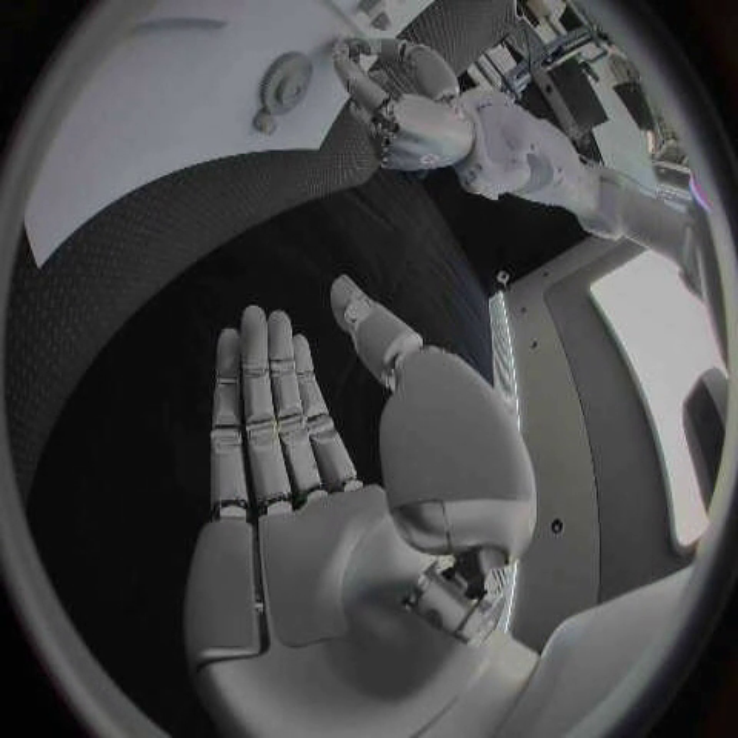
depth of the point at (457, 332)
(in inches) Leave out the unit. 66.6
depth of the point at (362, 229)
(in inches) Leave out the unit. 45.6
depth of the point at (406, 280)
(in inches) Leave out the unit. 53.0
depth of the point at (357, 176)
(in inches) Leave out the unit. 21.2
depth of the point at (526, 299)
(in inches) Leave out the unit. 89.5
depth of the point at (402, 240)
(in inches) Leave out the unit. 57.2
